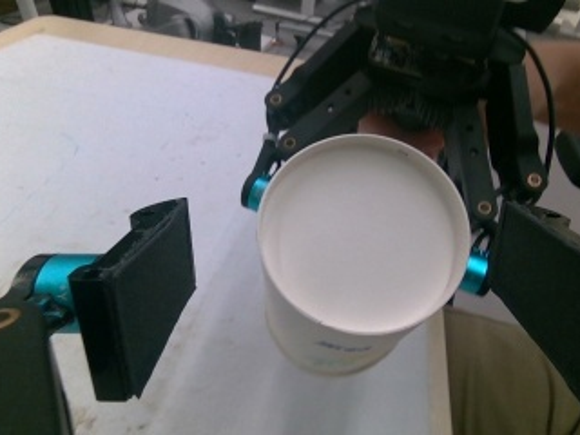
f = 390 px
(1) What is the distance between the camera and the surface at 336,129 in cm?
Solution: 16.7 cm
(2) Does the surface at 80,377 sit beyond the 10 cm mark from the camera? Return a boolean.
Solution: True
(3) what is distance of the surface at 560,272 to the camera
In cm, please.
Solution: 7.6 cm
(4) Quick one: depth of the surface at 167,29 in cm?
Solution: 176.2 cm
